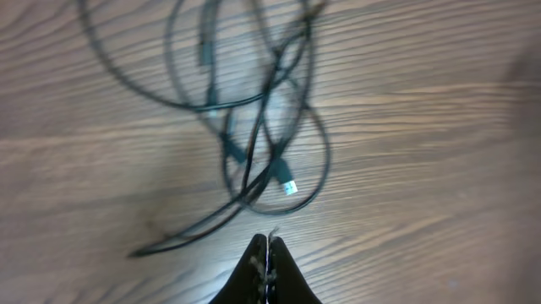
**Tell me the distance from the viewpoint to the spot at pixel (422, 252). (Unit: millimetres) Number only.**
346

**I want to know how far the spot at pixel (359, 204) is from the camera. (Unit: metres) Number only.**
0.325

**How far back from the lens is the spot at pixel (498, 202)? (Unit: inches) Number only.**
14.2

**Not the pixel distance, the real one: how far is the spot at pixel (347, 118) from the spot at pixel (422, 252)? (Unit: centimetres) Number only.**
19.9

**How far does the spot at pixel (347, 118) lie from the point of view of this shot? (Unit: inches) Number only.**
12.3

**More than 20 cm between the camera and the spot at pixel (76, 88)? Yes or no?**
yes

